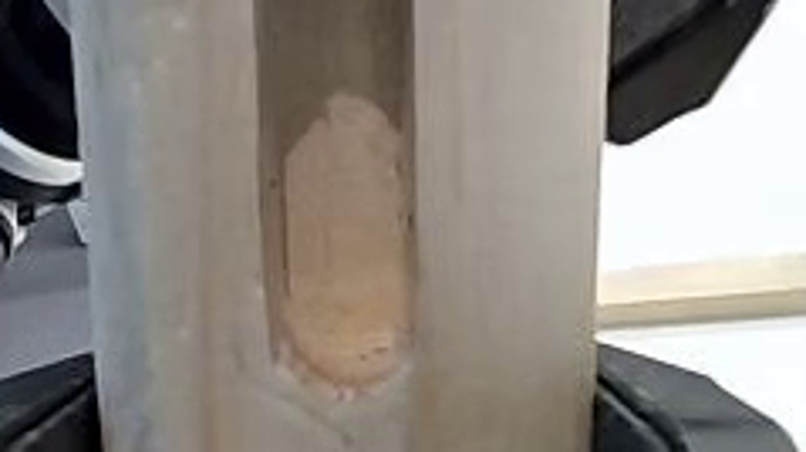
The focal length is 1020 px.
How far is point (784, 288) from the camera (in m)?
0.365
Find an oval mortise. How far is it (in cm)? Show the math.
Pixel: (342, 153)
Opposite edges: (259, 150), (411, 147)
Span in pixels = √((411 − 259)² + (150 − 147)²) = 152 px
Real span ≈ 1.1 cm
Distance = focal length × real span / span in pixels = 1020 × 1.1 / 152 = 7.4 cm
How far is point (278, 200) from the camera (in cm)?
7.4
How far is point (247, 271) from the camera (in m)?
0.074
